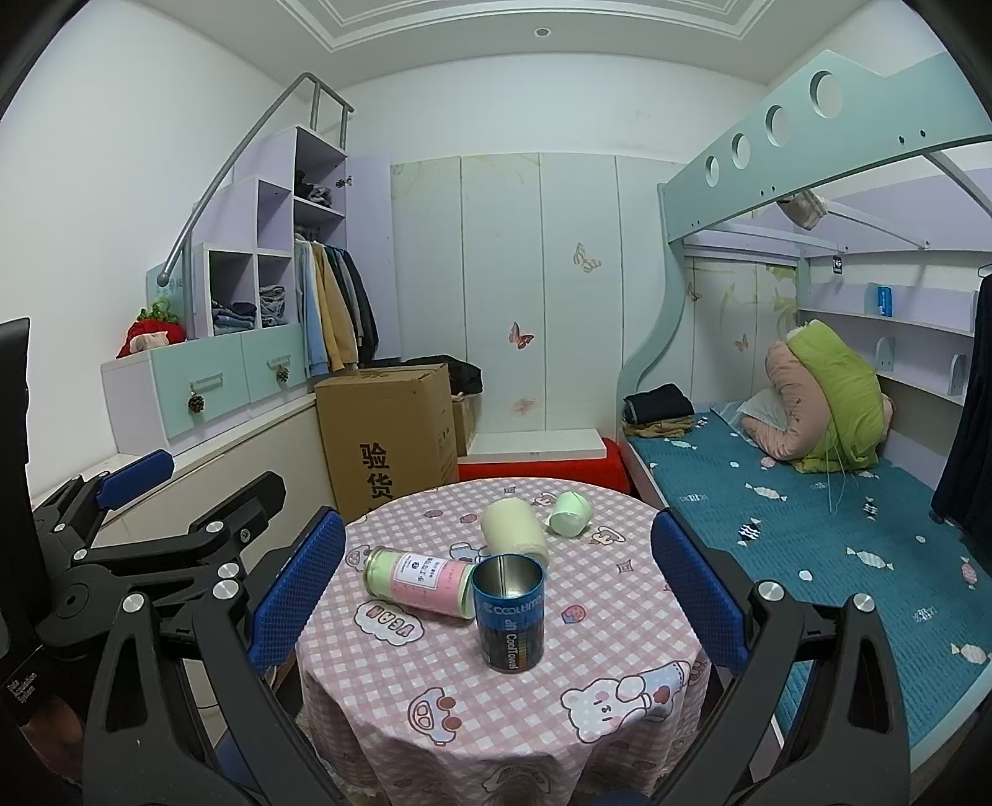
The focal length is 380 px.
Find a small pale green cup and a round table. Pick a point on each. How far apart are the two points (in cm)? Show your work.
Small pale green cup: at (571, 512), depth: about 53.4 cm
Round table: at (434, 676), depth: about 30.9 cm
Offset across the image: about 20.6 cm
Depth offset = 53.4 - 30.9 = 22.5 cm
Distance = sqrt(offset across the image^2 + depth offset^2) = sqrt(20.6^2 + 22.5^2) = 30.5 cm
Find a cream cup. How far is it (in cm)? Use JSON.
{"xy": [515, 531], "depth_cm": 46.0}
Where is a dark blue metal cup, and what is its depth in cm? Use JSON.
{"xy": [509, 611], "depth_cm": 29.0}
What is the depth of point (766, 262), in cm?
163.2
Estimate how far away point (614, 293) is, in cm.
180.0
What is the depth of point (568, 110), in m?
1.578
